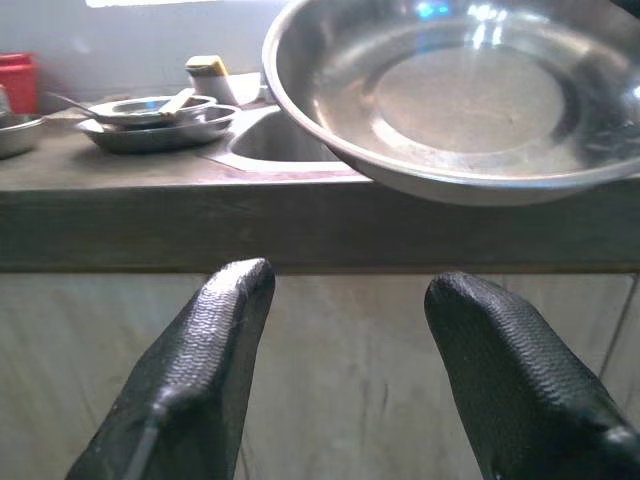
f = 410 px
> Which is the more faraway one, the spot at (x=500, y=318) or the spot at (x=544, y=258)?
the spot at (x=544, y=258)
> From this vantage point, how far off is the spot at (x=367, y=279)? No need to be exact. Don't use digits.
forty centimetres
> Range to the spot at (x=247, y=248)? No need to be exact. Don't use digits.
thirty-seven centimetres
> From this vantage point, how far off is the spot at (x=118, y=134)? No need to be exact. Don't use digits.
forty-four centimetres
